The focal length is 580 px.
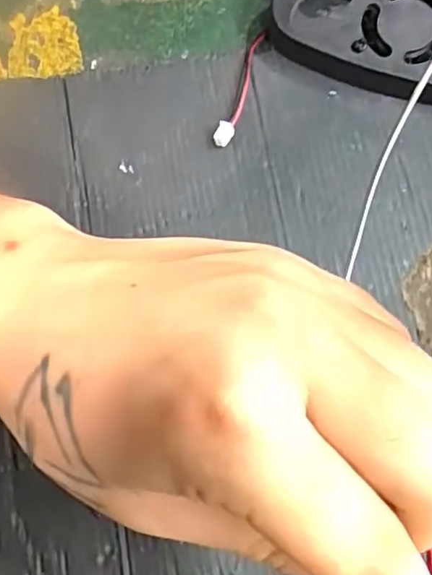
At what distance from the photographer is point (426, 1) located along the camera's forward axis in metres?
0.250

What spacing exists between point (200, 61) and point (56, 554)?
214 mm

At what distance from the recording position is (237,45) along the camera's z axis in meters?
0.267

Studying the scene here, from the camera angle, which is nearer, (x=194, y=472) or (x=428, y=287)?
(x=194, y=472)

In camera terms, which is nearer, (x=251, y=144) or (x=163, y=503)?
(x=163, y=503)

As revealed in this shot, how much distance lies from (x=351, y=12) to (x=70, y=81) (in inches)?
5.01

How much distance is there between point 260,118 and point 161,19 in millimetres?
71

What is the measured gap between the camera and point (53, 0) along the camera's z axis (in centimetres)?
27.2

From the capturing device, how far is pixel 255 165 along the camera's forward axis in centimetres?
25.3

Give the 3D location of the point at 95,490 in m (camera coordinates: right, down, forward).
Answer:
(-0.029, 0.048, 0.136)

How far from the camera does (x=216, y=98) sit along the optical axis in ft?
0.838

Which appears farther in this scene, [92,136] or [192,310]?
[92,136]

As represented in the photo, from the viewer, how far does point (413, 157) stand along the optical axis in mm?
255

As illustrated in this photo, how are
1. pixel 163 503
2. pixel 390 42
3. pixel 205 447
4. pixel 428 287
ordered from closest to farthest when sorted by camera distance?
pixel 205 447 → pixel 163 503 → pixel 428 287 → pixel 390 42

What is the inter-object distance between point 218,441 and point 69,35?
0.228 metres

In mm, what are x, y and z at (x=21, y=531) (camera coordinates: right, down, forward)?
(-72, 90, 210)

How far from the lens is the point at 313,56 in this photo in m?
0.256

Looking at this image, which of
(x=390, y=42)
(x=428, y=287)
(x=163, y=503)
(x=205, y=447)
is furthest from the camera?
(x=390, y=42)

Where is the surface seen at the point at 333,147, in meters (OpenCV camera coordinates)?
(0.051, -0.061, 0.254)

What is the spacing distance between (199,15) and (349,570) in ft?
0.800

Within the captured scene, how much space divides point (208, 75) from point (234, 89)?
0.014 m

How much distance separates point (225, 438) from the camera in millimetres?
108

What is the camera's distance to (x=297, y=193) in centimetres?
25.1
